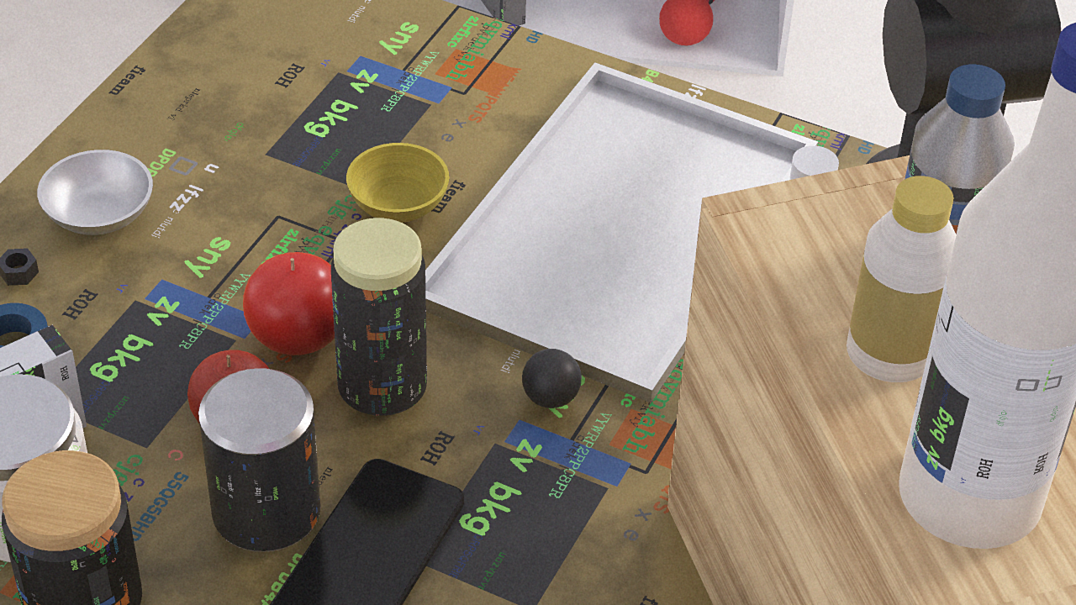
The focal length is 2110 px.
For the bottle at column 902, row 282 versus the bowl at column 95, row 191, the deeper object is the bowl.
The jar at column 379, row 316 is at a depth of 5 feet.
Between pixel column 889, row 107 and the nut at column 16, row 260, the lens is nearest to the nut at column 16, row 260.
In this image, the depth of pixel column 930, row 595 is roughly 3 feet.
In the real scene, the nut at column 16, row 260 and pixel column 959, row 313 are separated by 3 feet, point to point.
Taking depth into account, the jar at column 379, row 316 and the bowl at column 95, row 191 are 1 foot apart.
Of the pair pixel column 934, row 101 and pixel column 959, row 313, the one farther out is pixel column 934, row 101.
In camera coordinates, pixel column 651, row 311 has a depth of 5 feet.
